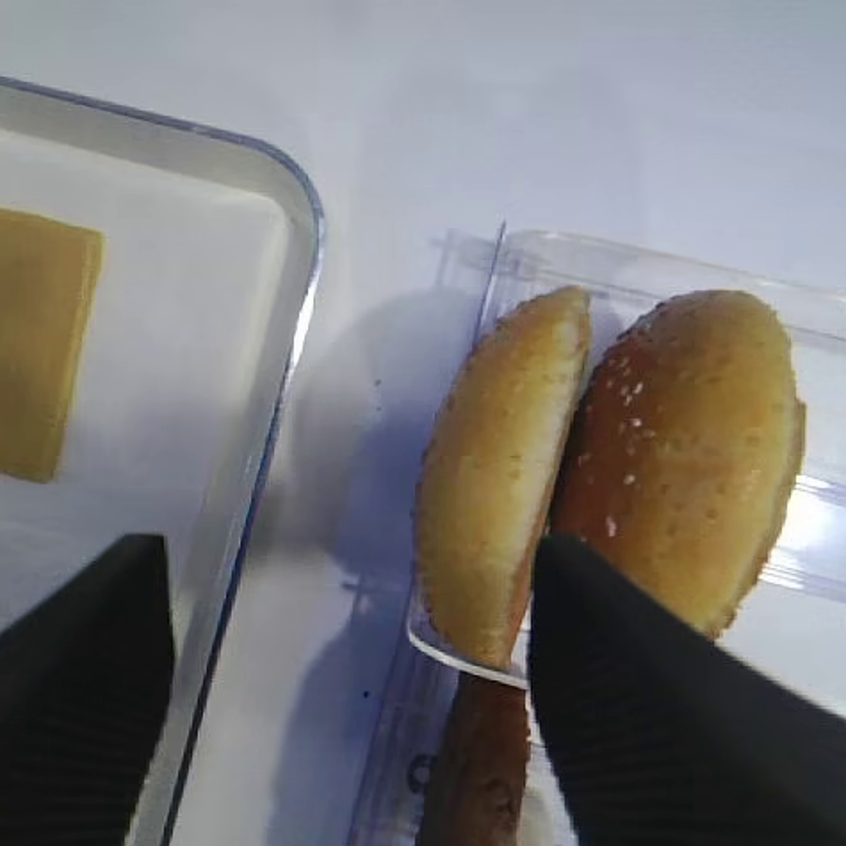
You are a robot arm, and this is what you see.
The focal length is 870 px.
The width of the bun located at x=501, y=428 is 2.8 cm.
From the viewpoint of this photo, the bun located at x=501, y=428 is 18.1 cm away.
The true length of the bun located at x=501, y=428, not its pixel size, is 8.0 cm.
